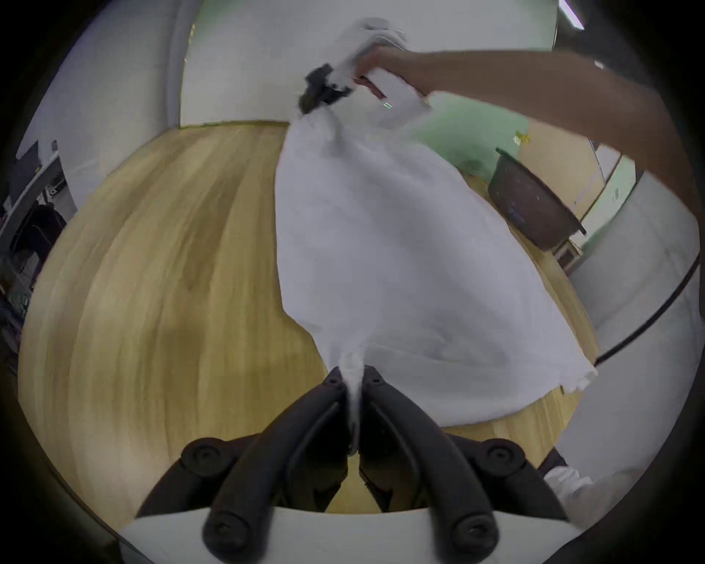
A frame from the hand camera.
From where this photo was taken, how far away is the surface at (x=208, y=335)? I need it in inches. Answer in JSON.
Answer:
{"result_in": 4}
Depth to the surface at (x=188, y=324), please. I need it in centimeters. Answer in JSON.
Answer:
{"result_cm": 11}
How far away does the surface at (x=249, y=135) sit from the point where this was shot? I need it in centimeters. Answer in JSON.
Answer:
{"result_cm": 33}
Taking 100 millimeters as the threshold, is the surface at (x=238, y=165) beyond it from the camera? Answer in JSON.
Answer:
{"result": true}
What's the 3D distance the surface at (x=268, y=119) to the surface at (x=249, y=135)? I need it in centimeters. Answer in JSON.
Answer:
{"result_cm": 12}
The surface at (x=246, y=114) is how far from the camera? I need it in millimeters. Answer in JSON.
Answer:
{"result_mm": 359}
